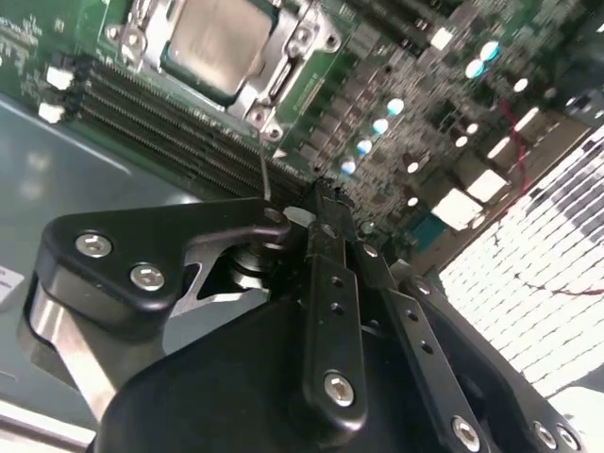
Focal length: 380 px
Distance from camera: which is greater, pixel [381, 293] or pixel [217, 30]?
Pixel [217, 30]

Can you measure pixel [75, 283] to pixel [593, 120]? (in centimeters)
20.8 cm

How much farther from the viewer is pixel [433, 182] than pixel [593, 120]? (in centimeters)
4.7 cm

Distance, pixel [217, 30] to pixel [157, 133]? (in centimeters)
6.8 cm

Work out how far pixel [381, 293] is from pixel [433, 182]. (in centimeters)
13.6 cm

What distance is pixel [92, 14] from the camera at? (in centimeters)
18.3 cm

